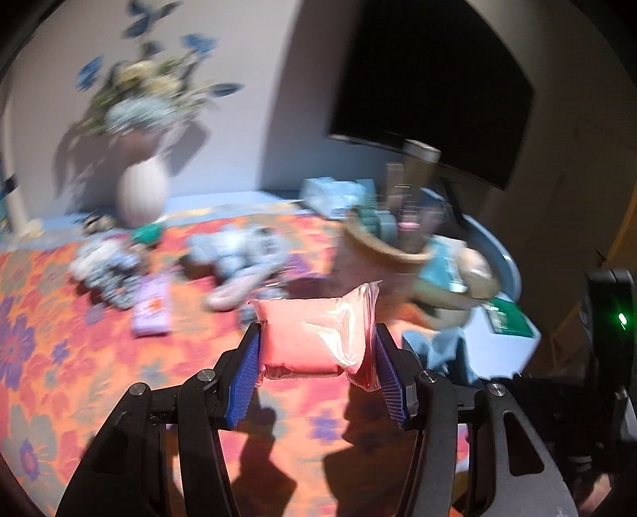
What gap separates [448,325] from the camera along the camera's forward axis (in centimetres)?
31.7

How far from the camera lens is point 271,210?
464 millimetres

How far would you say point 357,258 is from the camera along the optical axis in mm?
208

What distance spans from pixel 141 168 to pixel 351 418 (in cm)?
41.9

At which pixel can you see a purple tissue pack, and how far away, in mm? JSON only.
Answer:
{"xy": [152, 306], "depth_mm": 210}

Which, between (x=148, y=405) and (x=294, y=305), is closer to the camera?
(x=148, y=405)

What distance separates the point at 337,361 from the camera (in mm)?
103

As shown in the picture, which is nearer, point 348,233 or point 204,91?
point 348,233

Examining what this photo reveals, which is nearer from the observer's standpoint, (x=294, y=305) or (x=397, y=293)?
(x=294, y=305)

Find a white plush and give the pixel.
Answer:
(98,255)

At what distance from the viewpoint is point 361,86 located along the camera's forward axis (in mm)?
367

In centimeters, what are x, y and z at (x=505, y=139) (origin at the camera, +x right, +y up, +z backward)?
(73.0, 48.6, -63.5)

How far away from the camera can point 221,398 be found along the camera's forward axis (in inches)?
2.56

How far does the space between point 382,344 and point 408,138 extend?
0.547 meters

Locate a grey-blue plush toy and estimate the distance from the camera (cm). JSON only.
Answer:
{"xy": [239, 249], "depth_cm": 28.2}

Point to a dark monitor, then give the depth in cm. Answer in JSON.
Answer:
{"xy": [434, 92], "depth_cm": 42.4}

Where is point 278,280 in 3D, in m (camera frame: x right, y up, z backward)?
(-0.048, -0.020, -0.311)

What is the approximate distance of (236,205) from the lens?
453 mm

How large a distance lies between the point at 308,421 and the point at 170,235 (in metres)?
0.324

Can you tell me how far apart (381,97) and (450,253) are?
0.334 m

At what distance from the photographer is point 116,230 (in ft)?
1.030
